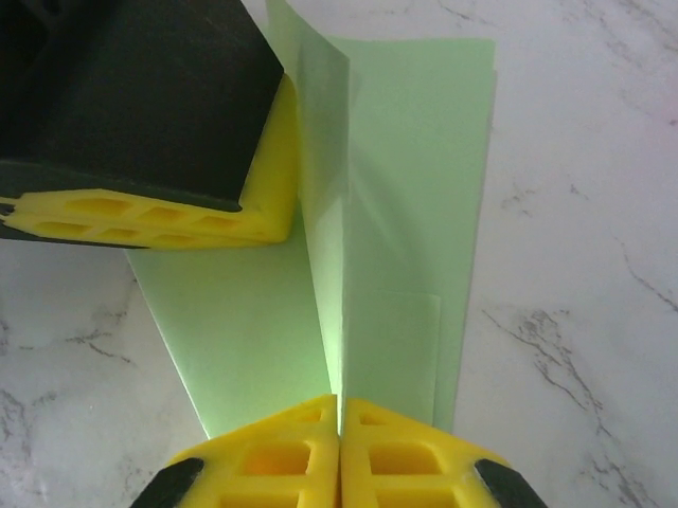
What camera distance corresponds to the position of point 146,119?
0.064 m

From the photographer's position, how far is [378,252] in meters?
0.117

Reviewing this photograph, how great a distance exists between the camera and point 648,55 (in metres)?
0.158

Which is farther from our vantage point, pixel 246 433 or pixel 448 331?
pixel 448 331

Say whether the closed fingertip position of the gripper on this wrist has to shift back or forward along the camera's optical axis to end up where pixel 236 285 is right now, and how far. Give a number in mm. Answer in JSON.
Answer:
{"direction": "forward", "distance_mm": 17}

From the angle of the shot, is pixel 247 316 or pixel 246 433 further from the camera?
pixel 247 316

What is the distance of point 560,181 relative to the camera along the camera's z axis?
131mm

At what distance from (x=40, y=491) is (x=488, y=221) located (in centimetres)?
13.0

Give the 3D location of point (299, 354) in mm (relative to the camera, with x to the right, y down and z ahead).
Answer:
(-10, 24, 104)

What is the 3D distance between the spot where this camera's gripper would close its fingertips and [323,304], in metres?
0.029

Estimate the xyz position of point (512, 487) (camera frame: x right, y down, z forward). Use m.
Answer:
(0.024, 0.032, 0.057)

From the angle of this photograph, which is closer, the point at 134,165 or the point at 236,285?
the point at 134,165

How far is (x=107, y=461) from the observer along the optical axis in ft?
0.305

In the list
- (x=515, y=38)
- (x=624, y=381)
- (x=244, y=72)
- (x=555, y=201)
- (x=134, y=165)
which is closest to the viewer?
(x=134, y=165)

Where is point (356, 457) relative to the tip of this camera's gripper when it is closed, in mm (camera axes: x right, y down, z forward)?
(2, -5, -29)

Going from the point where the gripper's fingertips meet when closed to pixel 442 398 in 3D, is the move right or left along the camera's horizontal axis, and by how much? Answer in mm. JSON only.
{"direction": "right", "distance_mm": 25}

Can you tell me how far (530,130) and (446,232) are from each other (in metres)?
0.052

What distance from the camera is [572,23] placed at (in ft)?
0.545

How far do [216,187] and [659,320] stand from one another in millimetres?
118

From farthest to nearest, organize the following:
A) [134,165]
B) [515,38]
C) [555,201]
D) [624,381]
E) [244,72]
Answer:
1. [515,38]
2. [555,201]
3. [624,381]
4. [244,72]
5. [134,165]

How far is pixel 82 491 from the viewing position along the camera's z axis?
9.0 centimetres

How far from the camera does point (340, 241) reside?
0.113 meters

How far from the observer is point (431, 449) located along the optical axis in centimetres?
6.8

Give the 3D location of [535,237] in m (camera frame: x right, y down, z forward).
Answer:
(0.058, -0.006, 0.121)

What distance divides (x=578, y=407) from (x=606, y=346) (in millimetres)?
19

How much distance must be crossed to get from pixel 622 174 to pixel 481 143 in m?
0.046

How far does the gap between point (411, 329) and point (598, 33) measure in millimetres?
148
